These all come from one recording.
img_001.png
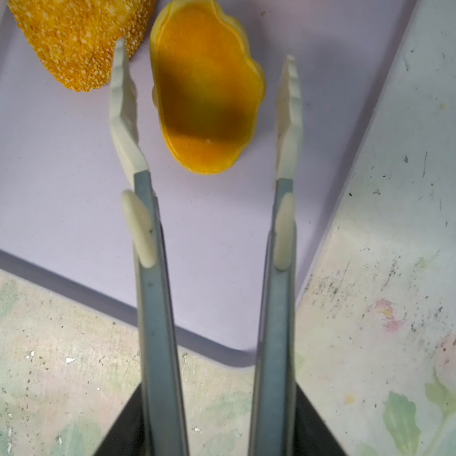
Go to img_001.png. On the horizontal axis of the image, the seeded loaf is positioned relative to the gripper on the left.
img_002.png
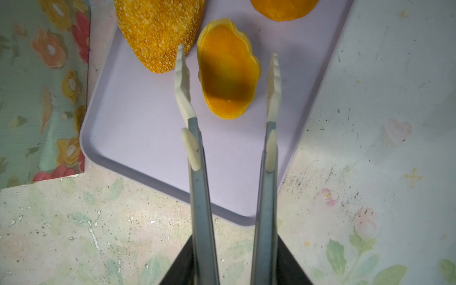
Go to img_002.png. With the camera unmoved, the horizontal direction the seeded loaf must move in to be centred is right.
